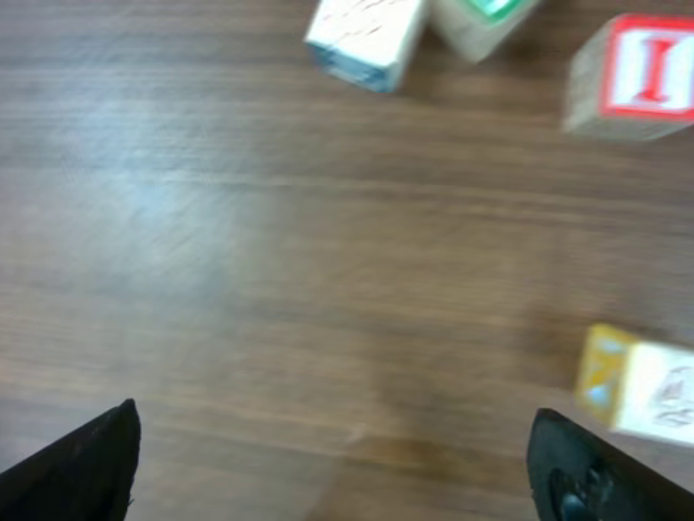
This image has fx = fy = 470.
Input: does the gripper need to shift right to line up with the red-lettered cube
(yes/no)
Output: yes
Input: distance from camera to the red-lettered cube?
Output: 13.9 centimetres
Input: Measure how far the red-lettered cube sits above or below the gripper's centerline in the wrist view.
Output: up 6.6 centimetres
